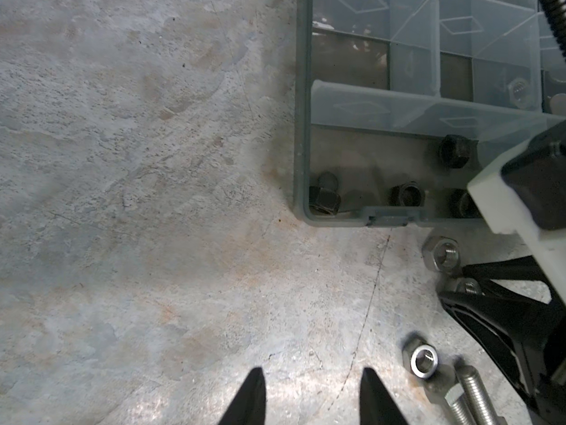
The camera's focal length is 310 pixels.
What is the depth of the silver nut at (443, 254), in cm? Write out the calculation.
Real size ≈ 2.7 cm
Edges: (423, 254), (459, 254)
Apparent size = 459 - 423 = 36 px
Depth = focal length · real size / apparent size = 310 · 2.7 / 36 = 23.2 cm
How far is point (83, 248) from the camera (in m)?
0.18
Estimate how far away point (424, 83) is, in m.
0.18
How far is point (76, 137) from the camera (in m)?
0.18
